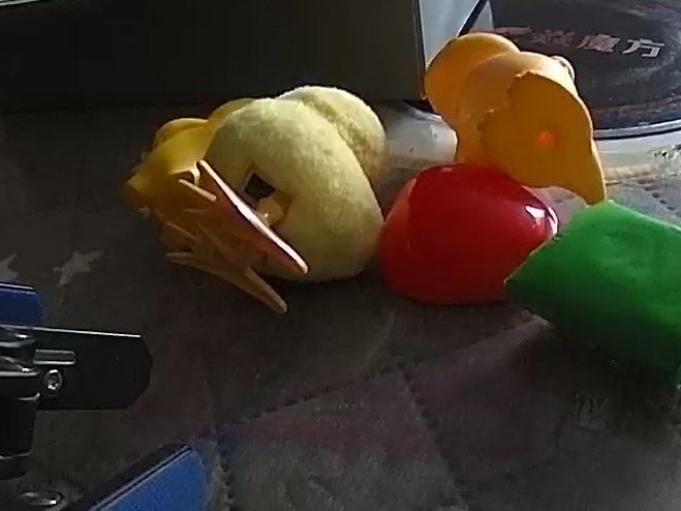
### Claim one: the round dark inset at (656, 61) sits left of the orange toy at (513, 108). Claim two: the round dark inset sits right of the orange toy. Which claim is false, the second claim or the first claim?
the first claim

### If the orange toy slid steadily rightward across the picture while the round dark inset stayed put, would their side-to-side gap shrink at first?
yes

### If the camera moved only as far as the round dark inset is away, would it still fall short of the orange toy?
no

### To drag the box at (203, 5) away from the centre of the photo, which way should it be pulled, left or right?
left

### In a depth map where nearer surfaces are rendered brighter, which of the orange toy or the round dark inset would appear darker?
the round dark inset

